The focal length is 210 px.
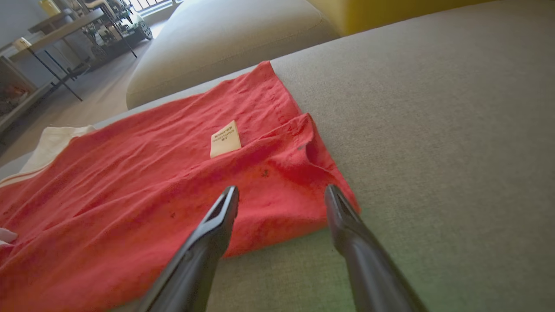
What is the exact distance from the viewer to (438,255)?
0.341 ft

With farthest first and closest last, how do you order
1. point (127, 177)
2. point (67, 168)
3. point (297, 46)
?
1. point (297, 46)
2. point (67, 168)
3. point (127, 177)

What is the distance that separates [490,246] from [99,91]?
235.0 centimetres

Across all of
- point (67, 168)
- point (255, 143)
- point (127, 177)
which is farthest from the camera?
point (67, 168)

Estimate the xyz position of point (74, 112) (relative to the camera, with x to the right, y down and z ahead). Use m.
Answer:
(-1.557, -0.475, 1.582)

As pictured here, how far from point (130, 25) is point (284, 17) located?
2.74 metres

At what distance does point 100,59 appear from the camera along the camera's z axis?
2.22 meters

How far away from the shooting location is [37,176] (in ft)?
0.74

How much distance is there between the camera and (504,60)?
0.17 meters

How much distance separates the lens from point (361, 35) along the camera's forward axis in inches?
10.55

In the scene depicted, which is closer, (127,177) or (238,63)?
(127,177)

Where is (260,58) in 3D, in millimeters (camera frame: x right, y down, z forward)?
(-41, -266, 491)

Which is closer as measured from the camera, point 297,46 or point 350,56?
point 350,56

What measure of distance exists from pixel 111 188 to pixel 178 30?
688 mm

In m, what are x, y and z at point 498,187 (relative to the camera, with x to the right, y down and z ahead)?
(0.122, 0.007, 0.114)

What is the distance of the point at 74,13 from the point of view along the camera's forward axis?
2.07 m

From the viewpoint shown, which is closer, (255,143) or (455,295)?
(455,295)

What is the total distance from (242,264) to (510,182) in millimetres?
158

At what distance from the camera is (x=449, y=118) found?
148mm

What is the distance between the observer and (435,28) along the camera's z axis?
0.769 feet

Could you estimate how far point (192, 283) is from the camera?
6.4 centimetres

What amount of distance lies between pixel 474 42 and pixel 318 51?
6.31 inches

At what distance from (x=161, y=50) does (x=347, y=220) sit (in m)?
0.70
